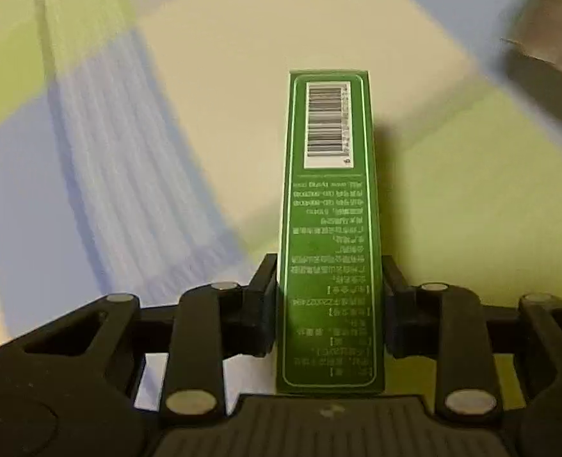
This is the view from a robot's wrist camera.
How far from the camera would you say point x=558, y=168 is in centimetres? Roughly is fine. Write numbers in words. Eighteen centimetres
Quick check: how far is point x=59, y=304 from point x=558, y=168 in centimetres? Roughly is fine. Write numbers in words. Twenty-five centimetres
Which is nearer to the camera, would you say: point x=59, y=304 or point x=335, y=365? Point x=335, y=365
